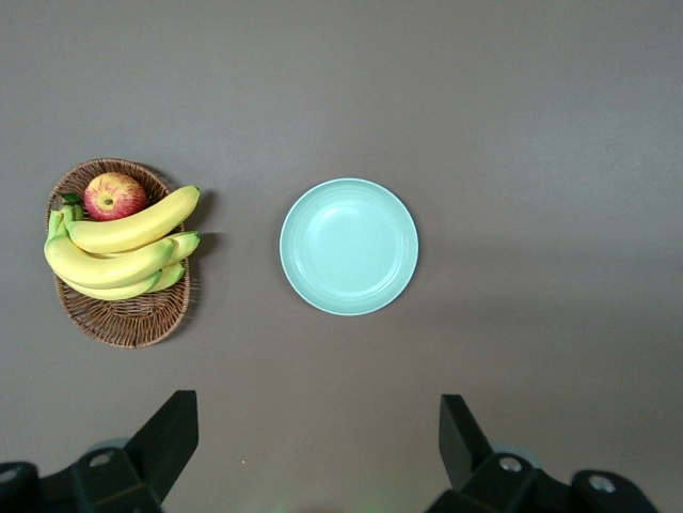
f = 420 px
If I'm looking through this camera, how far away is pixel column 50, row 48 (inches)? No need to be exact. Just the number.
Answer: 23
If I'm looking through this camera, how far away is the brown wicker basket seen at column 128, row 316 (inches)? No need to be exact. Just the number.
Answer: 25
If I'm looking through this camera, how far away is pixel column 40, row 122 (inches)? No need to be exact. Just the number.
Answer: 24
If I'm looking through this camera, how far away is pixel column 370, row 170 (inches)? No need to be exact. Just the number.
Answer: 24
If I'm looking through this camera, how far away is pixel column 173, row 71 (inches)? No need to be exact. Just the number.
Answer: 23
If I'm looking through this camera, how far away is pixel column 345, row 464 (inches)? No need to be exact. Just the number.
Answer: 27
